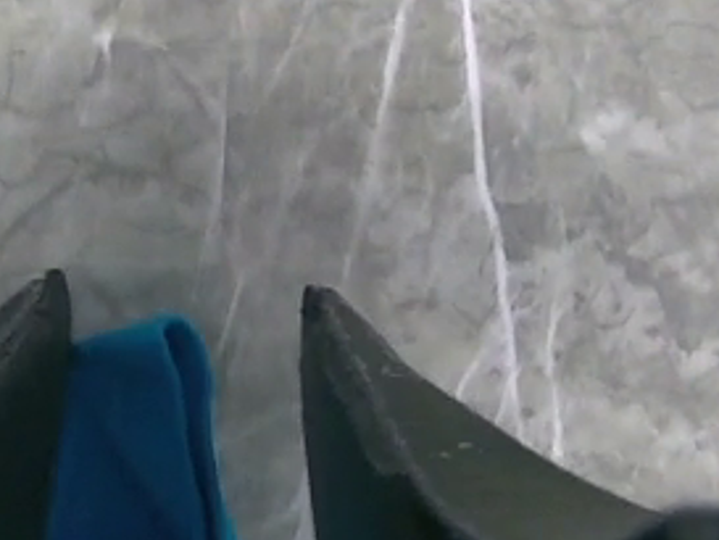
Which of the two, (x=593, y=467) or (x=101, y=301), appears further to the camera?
(x=593, y=467)

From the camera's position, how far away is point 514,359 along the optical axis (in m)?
0.188

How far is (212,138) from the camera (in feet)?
0.527

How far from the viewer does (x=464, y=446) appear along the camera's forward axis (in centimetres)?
9.1

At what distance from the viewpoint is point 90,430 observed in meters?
0.149

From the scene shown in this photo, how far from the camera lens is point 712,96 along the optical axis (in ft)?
0.680

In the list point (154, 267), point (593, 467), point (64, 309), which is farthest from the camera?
point (593, 467)

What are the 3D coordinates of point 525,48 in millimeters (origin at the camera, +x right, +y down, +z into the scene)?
(29, -40, 187)

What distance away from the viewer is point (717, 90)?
0.681ft

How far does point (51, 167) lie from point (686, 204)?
121mm

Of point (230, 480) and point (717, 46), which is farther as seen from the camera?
point (717, 46)

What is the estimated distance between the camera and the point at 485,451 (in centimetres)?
9.0

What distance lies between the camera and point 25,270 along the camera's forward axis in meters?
0.148

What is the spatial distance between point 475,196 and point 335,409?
9.0 cm

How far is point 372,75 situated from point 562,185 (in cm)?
4.2

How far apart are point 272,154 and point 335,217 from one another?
0.015 m

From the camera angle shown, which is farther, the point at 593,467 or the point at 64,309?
the point at 593,467

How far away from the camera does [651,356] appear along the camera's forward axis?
20.2 cm

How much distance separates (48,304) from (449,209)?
0.076 meters

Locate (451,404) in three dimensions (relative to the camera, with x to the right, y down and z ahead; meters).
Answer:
(0.009, 0.013, 0.102)

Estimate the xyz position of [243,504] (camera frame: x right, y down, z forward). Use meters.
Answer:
(-0.019, 0.037, 0.165)

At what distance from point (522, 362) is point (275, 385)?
0.155 feet

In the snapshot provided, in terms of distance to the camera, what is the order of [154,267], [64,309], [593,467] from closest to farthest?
[64,309]
[154,267]
[593,467]
